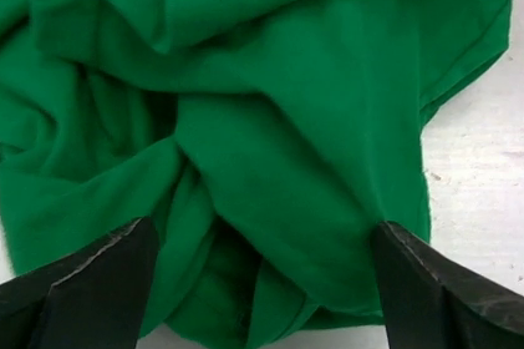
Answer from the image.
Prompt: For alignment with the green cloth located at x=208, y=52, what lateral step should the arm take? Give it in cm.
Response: Probably 1.6 cm to the left.

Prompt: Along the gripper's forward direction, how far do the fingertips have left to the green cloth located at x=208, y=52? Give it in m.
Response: Roughly 0.038 m.

